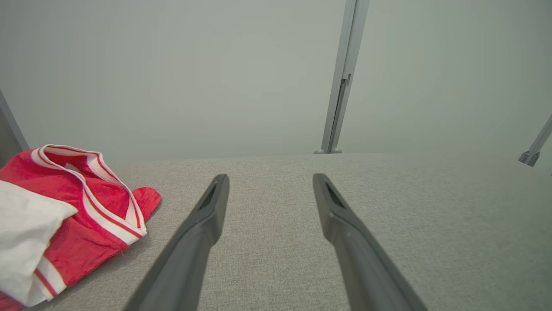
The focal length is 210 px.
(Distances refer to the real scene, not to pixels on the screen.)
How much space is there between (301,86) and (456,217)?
1.739 feet

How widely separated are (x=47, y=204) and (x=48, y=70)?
0.613 meters

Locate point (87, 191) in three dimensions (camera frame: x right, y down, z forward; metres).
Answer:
(-0.208, 0.029, 0.223)

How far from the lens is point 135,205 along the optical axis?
253 millimetres

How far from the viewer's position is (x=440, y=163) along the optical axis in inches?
18.10

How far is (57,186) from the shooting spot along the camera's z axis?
0.218 meters

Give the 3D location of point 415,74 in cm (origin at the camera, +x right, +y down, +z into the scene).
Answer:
(47.2, -31.0, 70.8)

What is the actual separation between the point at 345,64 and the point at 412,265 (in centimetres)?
62.2

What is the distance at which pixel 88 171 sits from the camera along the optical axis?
27.3 cm

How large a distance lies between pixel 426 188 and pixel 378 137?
50.3 centimetres

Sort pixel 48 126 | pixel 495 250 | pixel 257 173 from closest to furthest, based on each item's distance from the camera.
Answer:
pixel 495 250, pixel 257 173, pixel 48 126

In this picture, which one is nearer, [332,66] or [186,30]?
[186,30]

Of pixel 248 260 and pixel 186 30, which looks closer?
pixel 248 260

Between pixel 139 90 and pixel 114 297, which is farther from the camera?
pixel 139 90

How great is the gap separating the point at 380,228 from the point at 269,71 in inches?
21.25

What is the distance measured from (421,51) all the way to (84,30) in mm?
981

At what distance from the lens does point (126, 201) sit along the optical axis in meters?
0.263

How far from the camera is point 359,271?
0.061m

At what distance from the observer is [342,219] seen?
0.249 ft

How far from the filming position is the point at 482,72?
72.7 cm

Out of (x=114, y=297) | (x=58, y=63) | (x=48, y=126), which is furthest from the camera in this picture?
(x=48, y=126)

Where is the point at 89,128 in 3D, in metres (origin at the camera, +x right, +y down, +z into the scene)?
(-0.584, -0.113, 0.634)

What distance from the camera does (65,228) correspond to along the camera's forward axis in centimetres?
19.3
